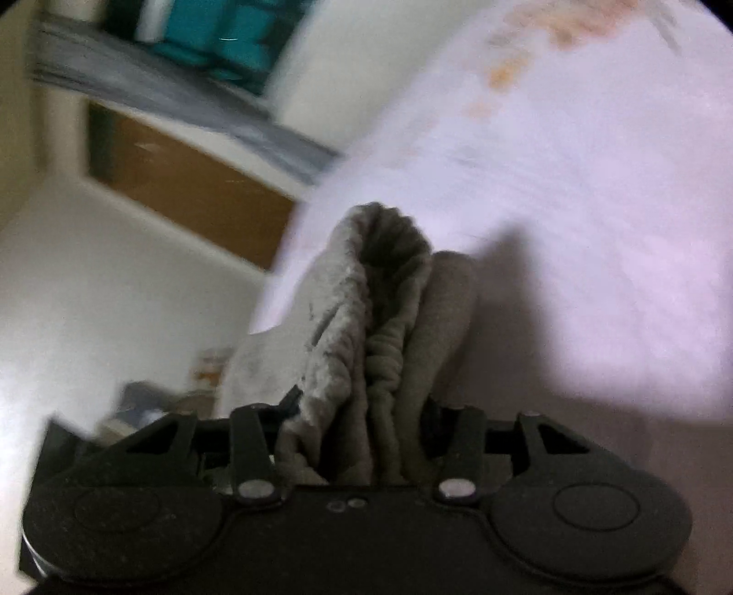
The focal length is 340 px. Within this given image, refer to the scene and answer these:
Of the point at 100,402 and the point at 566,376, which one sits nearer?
the point at 566,376

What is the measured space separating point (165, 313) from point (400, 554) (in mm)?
2526

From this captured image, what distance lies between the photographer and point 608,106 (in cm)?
15.9

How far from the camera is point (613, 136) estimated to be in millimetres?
152

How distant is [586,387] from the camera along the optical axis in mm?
124

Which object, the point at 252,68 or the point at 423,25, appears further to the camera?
the point at 252,68

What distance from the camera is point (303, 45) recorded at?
3.893 feet

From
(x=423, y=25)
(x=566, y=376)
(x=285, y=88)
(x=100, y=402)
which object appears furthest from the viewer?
(x=100, y=402)

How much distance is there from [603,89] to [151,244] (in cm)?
275.6

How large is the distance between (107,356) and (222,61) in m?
1.95

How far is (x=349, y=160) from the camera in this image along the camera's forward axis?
1.02m

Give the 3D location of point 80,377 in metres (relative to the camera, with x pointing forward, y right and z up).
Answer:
(1.682, -1.875, -0.425)

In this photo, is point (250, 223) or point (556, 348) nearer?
point (556, 348)

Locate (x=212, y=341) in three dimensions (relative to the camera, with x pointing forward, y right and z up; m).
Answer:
(2.270, -1.063, -0.195)

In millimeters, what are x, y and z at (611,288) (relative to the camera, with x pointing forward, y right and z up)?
(131, 118, 12)

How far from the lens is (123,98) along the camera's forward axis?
126.2cm

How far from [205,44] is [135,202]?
143.0cm

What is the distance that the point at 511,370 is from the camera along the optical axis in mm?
167

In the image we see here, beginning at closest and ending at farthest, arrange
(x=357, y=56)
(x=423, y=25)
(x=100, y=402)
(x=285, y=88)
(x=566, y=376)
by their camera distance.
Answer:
1. (x=566, y=376)
2. (x=423, y=25)
3. (x=357, y=56)
4. (x=285, y=88)
5. (x=100, y=402)

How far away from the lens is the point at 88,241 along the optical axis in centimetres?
192.6

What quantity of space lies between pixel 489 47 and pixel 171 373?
237.0 centimetres

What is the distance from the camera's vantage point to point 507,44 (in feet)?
1.15

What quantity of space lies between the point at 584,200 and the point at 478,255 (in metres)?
0.09
